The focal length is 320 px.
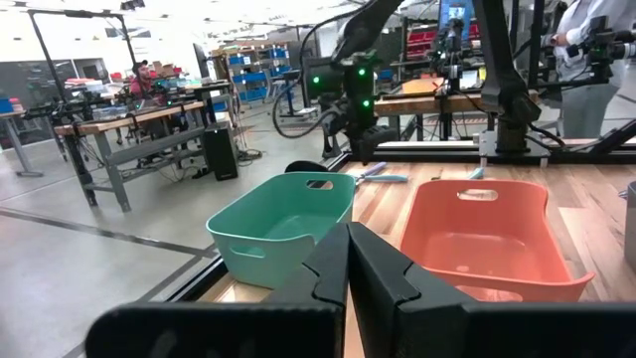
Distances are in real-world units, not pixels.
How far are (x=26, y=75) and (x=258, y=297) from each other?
17.573ft

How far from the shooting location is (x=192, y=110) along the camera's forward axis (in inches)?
155.59

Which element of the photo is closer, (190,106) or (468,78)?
(468,78)

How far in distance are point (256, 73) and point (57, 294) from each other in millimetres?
4444

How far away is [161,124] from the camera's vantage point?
3673mm

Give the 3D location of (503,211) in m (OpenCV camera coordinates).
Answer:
(0.230, 0.036, 0.402)

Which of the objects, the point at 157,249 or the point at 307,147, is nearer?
the point at 157,249

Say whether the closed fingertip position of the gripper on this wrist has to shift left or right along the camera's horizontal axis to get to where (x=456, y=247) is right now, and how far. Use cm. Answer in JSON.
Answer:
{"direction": "right", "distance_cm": 16.5}

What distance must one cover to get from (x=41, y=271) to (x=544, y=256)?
2.866 m

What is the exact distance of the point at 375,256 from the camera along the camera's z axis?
0.258ft

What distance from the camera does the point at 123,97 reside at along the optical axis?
330.2cm

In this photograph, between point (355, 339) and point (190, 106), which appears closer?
point (355, 339)

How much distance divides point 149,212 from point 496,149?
2970mm

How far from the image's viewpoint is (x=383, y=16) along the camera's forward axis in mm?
559

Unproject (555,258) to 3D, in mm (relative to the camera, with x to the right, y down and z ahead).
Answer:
(225, 73, 305)

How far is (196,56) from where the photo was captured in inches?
193.13

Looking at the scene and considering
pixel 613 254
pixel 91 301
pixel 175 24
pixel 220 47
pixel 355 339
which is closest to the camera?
pixel 355 339

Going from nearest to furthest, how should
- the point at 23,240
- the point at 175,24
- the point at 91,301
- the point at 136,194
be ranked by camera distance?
1. the point at 91,301
2. the point at 23,240
3. the point at 136,194
4. the point at 175,24

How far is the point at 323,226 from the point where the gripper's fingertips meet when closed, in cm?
40.2

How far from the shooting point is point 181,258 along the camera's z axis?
211.1cm

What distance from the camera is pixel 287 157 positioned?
4026 millimetres

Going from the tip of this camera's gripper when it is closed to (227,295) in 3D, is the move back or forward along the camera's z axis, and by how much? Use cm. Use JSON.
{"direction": "forward", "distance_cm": 27.5}

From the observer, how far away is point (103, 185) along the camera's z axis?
330.4 centimetres

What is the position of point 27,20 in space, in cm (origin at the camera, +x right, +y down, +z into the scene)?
(-356.3, -196.9, 388.9)

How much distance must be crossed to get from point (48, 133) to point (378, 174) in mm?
5764

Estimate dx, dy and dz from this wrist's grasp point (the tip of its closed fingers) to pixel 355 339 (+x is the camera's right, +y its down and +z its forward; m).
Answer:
(0.023, 0.128, 0.191)

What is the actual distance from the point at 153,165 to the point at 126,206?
0.642 meters
